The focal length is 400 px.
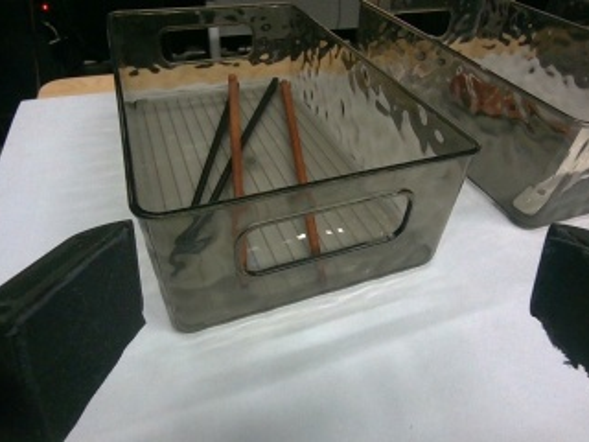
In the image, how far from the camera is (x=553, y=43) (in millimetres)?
361

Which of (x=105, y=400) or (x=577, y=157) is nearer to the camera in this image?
(x=105, y=400)

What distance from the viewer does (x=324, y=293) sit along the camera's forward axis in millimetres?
213

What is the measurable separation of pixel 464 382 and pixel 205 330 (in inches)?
4.87

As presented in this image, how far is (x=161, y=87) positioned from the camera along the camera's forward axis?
0.37 m

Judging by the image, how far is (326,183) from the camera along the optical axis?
0.16 m

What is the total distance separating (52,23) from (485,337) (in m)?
1.88

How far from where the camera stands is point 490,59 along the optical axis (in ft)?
1.41

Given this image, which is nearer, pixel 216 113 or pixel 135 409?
pixel 135 409

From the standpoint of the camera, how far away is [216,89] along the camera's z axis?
38.3cm

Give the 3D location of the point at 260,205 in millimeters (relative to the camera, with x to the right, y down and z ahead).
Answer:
(-13, -6, 154)

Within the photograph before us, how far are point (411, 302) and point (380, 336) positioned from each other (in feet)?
0.09

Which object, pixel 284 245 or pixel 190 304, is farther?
pixel 284 245

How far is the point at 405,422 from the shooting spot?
0.17m

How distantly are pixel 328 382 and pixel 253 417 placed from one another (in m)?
0.04

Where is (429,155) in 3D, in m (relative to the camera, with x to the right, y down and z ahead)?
(0.075, -0.036, 0.221)

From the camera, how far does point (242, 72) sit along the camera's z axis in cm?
38.4

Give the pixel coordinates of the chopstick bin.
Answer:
(295, 185)
